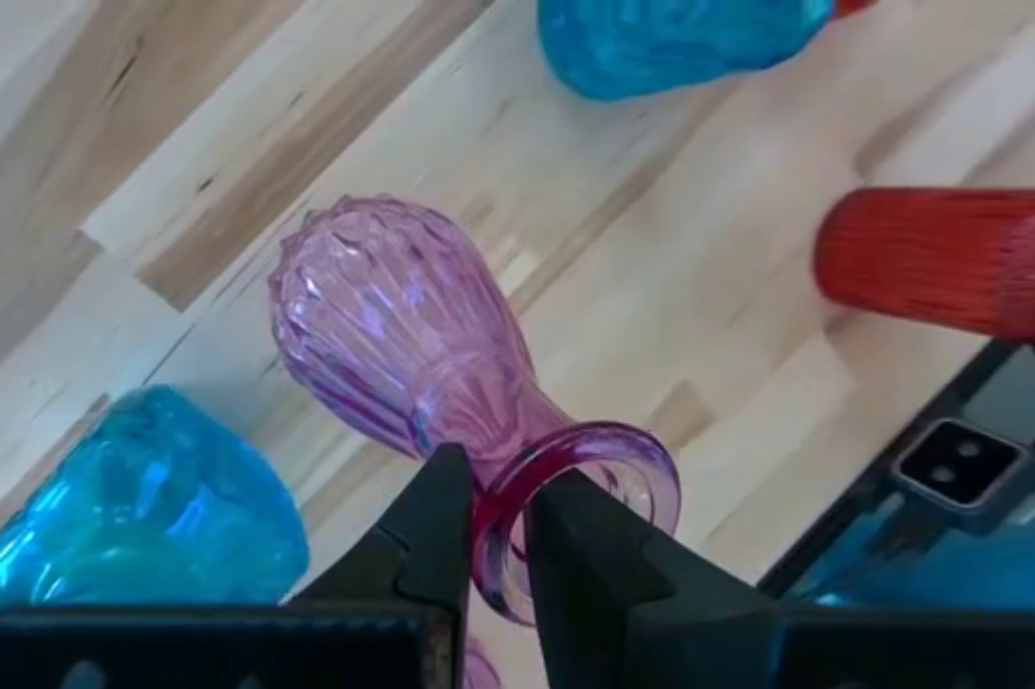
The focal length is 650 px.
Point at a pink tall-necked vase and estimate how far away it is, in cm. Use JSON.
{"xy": [392, 320], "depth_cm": 15.4}
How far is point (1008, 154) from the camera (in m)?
0.331
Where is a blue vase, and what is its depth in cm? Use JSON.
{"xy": [628, 48], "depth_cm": 20.4}
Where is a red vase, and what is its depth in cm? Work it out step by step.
Pixel: (952, 258)
Endpoints: (945, 327), (947, 189)
Size in pixels = sqrt((947 - 945)^2 + (327 - 189)^2) = 138 px
Actual size ≈ 5.8 cm
Depth = focal length * actual size / size in pixels = 650 * 5.8 / 138 = 27.3 cm
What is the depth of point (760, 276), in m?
0.306
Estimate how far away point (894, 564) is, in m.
0.335
